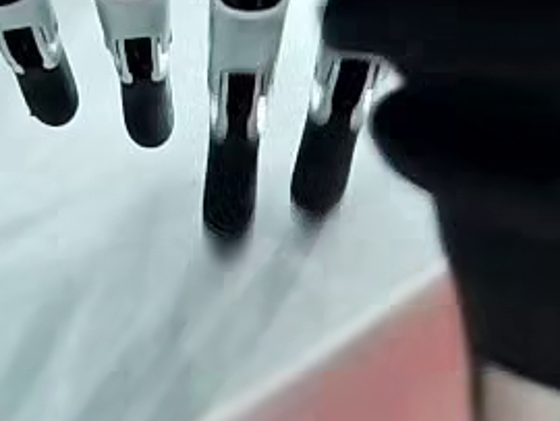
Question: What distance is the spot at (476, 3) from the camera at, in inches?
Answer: Around 2.2 inches.

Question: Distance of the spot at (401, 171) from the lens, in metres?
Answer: Around 0.067 metres.

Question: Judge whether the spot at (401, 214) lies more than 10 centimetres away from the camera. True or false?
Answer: True.

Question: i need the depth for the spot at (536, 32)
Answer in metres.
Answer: Around 0.053 metres.

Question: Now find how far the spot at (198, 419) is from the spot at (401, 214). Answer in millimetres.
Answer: Around 70 millimetres.

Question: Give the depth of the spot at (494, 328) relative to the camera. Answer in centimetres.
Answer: Around 6.9 centimetres.

